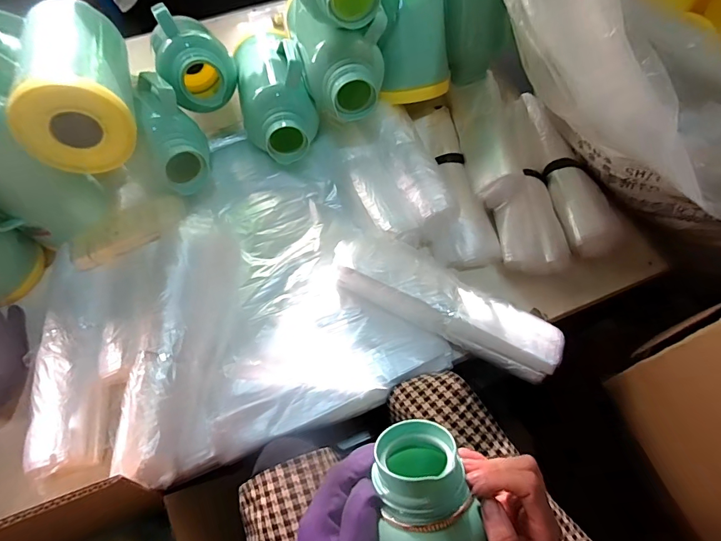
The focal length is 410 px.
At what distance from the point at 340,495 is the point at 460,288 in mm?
316

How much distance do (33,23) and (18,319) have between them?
417 millimetres

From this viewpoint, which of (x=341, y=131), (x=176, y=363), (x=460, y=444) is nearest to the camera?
(x=460, y=444)

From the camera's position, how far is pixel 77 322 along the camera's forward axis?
576 millimetres

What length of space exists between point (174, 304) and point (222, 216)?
0.17 m

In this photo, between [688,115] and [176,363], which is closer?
[688,115]

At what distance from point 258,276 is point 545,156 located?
501 millimetres

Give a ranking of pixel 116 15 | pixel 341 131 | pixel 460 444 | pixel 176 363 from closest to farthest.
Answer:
pixel 460 444 → pixel 176 363 → pixel 341 131 → pixel 116 15

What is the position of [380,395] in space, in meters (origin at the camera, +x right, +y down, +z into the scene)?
(0.028, 0.166, 0.546)

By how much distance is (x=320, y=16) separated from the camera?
0.56 meters

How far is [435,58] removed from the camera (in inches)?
27.76

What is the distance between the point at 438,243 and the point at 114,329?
0.48 meters

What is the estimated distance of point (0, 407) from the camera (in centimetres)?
56.2

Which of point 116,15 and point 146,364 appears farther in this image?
point 116,15

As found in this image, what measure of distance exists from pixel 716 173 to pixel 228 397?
561 mm

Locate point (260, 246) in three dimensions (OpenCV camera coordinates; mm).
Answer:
(-151, -36, 630)

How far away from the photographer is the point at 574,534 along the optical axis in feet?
1.53

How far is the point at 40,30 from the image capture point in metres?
0.55

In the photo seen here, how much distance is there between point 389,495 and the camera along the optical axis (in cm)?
33.7

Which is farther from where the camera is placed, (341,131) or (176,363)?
(341,131)

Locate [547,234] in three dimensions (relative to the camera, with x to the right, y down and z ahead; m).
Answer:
(0.285, -0.054, 0.620)

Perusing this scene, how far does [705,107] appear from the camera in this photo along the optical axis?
35.7 centimetres

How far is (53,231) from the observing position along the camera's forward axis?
2.104 ft
